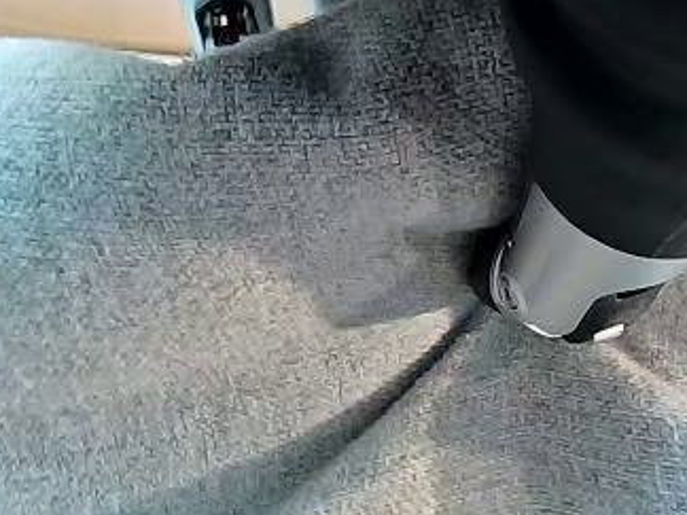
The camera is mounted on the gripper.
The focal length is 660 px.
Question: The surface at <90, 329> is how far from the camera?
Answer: approximately 0.088 meters

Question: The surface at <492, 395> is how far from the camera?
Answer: approximately 0.102 meters

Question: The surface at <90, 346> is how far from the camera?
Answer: approximately 0.090 meters

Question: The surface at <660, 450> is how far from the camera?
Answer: approximately 0.096 meters

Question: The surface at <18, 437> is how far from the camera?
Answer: approximately 0.097 meters

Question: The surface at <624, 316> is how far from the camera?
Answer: approximately 0.087 meters

